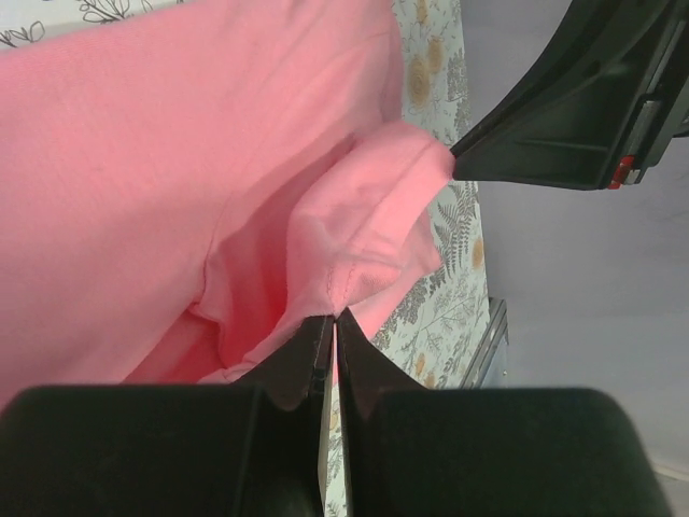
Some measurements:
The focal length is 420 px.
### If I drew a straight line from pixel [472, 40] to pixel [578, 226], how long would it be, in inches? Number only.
9.5

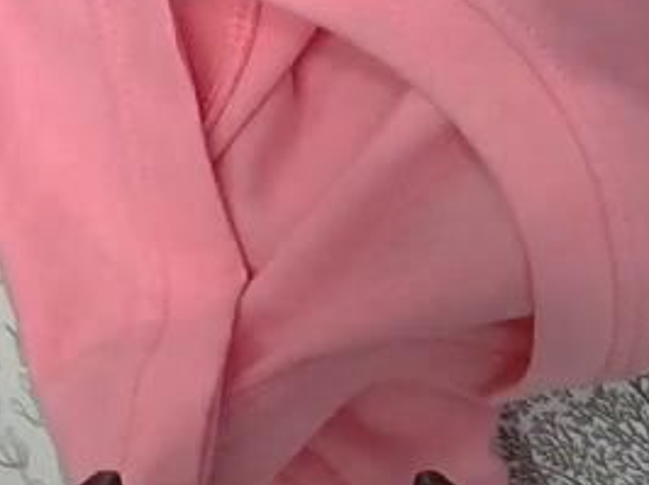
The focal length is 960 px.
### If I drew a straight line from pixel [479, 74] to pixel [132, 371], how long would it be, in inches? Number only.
3.4

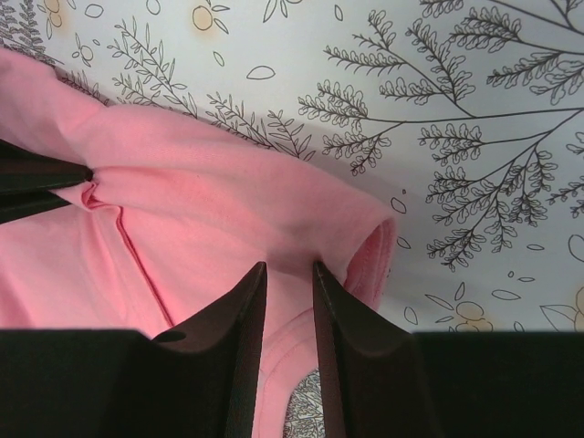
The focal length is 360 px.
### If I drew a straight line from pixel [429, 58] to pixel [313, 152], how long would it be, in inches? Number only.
1.9

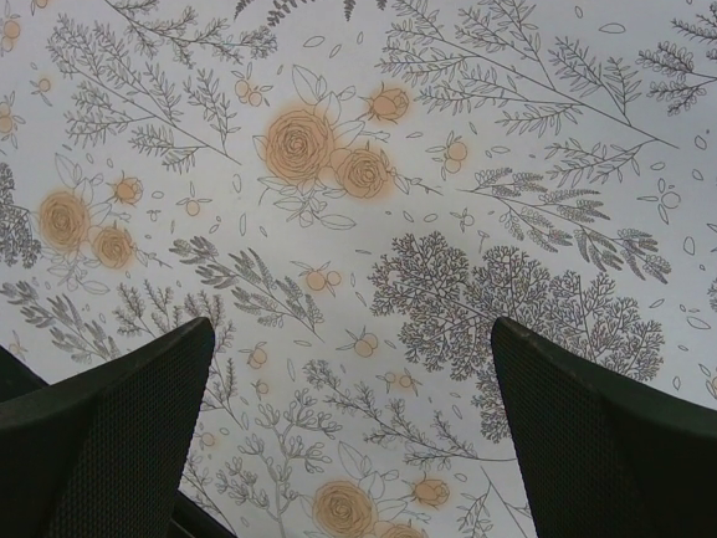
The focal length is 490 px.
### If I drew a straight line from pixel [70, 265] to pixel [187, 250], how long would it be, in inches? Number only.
3.5

